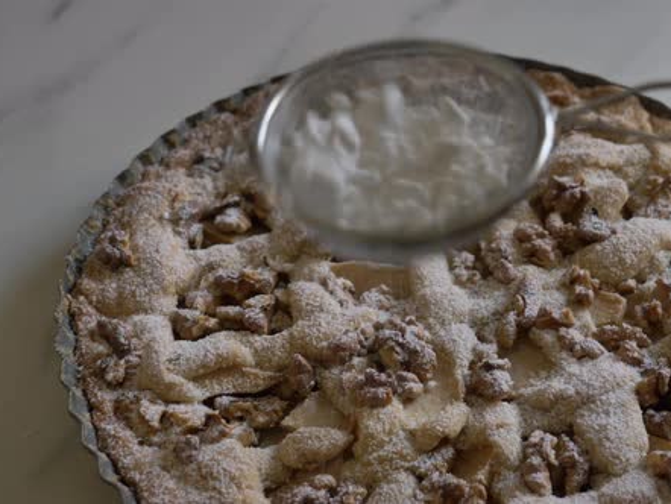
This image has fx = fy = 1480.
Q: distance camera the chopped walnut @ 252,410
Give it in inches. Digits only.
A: 19.8
